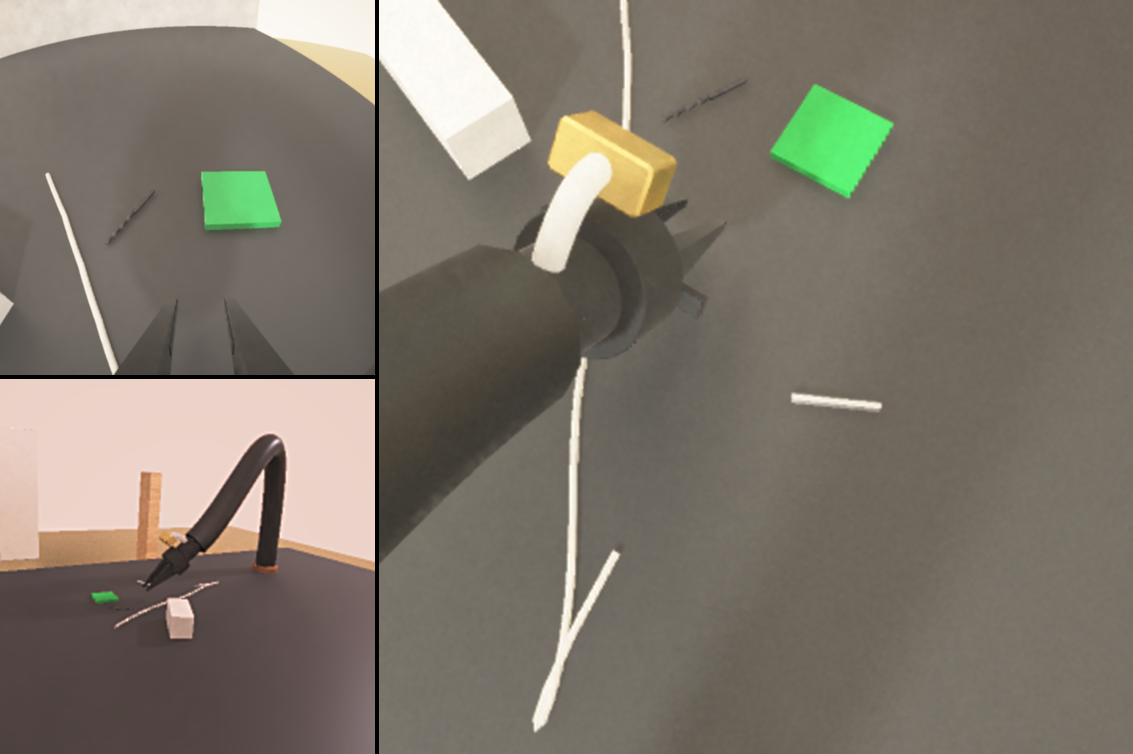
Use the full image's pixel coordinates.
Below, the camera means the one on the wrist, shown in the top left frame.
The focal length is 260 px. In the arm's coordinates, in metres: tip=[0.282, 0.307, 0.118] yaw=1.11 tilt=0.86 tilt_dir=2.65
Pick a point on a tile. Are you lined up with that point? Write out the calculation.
Tile: at (238, 200)
Spot straight below the gripper: (199, 318)
Offset right in the picture ≈ 0.031 m
Offset up in the picture ≈ 0.086 m
Picture right, in the arm's axes = (cos(yaw), sin(yaw)) = (cos(1.11), sin(1.11)) = (0.445, 0.896)
Picture up, in the arm's axes = (-sin(yaw), cos(yaw)) = (-0.896, 0.445)
Move = offset right × picture right + offset up × picture up = 0.031 × (0.445, 0.896) + 0.086 × (-0.896, 0.445) = (-0.063, 0.066) m
Goal = tip + move = (0.282, 0.307) + (-0.063, 0.066) = (0.219, 0.373) m
Distance to move = √((-0.063)² + 0.066²) = 0.091 m
Lined up (within 0.02 m)? 0.091 ≥ 0.02, so no
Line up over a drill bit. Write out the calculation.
Drill bit: at (130, 216)
Spot straight below the gripper: (199, 318)
Offset right in the picture ≈ -0.049 m
Offset up in the picture ≈ 0.074 m
Picture right, in the arm's axes = (cos(yaw), sin(yaw)) = (cos(1.11), sin(1.11)) = (0.445, 0.896)
Picture up, in the arm's axes = (-sin(yaw), cos(yaw)) = (-0.896, 0.445)
Move = offset right × picture right + offset up × picture up = -0.049 × (0.445, 0.896) + 0.074 × (-0.896, 0.445) = (-0.088, -0.011) m
Goal = tip + move = (0.282, 0.307) + (-0.088, -0.011) = (0.194, 0.296) m
Distance to move = √((-0.088)² + (-0.011)²) = 0.089 m
Lined up already (within 0.02 m)? 0.089 ≥ 0.02, so no
